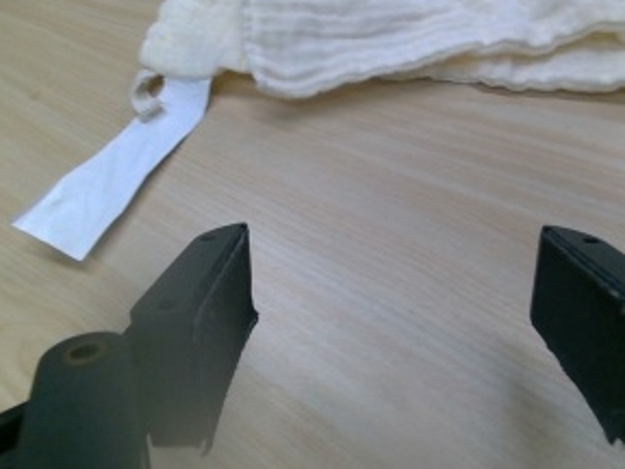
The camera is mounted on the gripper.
Question: How far away from the viewer does point 172,22 sit? [mm]
Answer: 222

Question: Which is the far one, point 124,339 or point 532,381?
Answer: point 532,381

Question: I need to know which is nearer the camera, point 259,181 or point 521,313.
Answer: point 521,313

